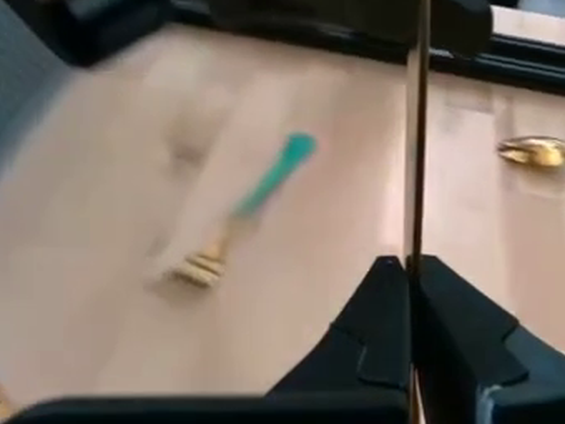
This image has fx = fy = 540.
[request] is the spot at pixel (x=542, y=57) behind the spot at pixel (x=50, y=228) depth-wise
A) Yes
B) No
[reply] A)
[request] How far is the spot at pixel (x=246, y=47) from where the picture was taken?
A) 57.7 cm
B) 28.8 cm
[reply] A)
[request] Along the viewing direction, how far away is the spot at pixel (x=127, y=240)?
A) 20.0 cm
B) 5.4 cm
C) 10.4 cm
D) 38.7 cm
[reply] D)
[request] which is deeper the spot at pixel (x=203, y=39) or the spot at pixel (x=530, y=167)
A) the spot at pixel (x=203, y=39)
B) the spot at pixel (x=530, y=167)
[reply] A)
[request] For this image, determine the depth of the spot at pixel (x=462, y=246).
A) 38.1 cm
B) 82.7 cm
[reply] A)
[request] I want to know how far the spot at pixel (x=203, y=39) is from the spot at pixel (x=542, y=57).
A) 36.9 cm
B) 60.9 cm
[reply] A)
